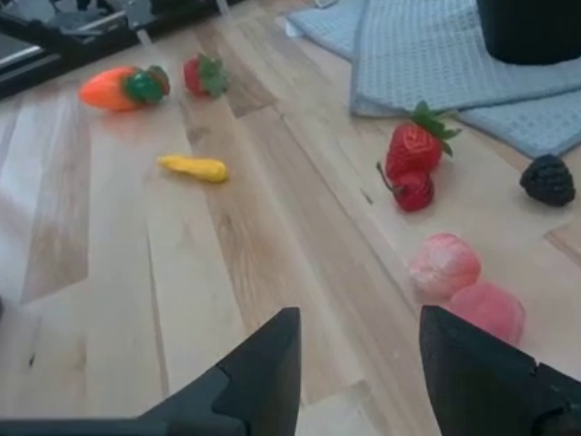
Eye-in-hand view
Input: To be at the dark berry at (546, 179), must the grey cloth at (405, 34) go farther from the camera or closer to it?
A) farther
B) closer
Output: B
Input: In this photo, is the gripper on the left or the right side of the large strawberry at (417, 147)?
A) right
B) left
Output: B
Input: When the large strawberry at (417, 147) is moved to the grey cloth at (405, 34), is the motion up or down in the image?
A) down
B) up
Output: B
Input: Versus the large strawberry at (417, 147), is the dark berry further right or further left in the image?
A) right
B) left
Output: A
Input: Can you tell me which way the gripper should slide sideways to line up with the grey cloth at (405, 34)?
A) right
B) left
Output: A
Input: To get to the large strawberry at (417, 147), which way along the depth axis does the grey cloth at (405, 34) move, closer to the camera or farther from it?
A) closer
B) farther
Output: A
